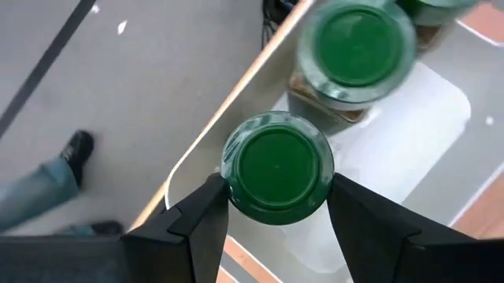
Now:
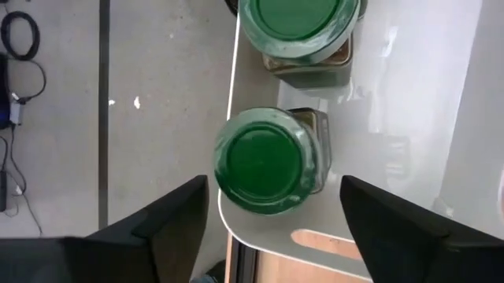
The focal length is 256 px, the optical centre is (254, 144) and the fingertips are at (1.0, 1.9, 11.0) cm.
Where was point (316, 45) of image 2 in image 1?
[341, 95]
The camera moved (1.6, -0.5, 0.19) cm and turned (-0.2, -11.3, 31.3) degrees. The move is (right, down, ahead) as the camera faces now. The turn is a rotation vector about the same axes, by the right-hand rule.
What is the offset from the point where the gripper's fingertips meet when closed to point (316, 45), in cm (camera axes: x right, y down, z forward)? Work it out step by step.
In image 1: (341, 95)
Lens distortion: small
Corrected for the turn = (341, 95) rotated by (0.2, 11.3, -31.3) degrees = (356, 35)
Disparity in x = 356 - 316 = 40 px
Pixels from centre = 356 - 254 = 102 px
Depth = (focal length * move right - pixels from centre * move ahead) / disparity = (256 * 1.6 - 102 * 0.19) / 40 = (409.6 - 19.38) / 40 = 390.22 / 40 = 9.8 cm
Right of the camera = (x - centre x) * depth / focal length = (316 - 254) * 9.8 / 256 = 2.4 cm
Down from the camera = (y - centre y) * depth / focal length = (45 - 144) * 9.8 / 256 = -3.8 cm
Offset = (right, down, depth) - fingertips = (2.4, -3.8, 9.8) - (1.0, 1.9, 11.0) = (1.4, -5.7, -1.2) cm
Is that point where the fingertips would close? no
